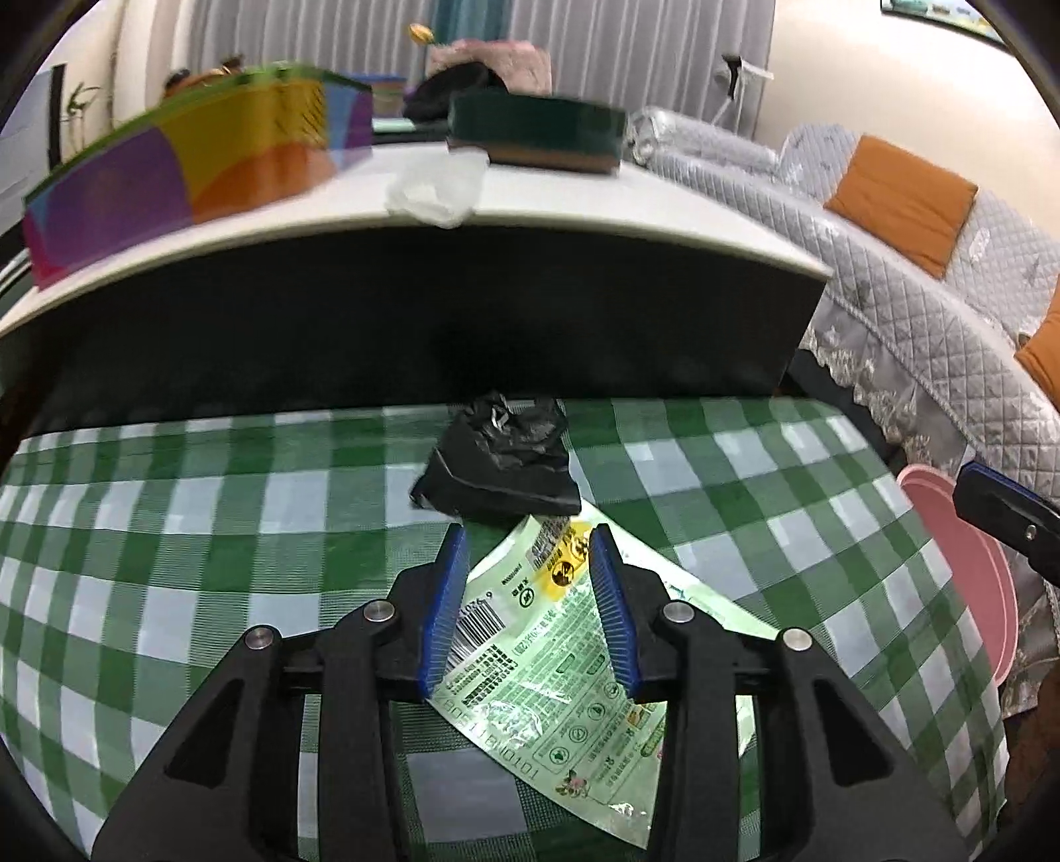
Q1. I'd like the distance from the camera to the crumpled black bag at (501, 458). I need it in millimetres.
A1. 164 mm

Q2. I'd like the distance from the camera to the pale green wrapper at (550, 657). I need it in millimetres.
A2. 122 mm

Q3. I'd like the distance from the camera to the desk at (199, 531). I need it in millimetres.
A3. 133 mm

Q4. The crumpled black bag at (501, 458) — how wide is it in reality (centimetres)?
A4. 6.0 cm

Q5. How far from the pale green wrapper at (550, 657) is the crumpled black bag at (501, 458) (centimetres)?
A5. 8.0 cm

